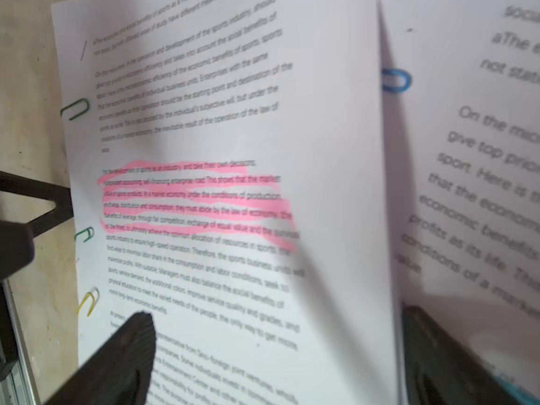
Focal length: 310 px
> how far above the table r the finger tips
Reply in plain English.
The drop is 2.8 cm.
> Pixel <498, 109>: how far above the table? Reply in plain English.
Its height is 0.0 cm.
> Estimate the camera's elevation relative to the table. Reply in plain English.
The camera is at 10.6 cm.
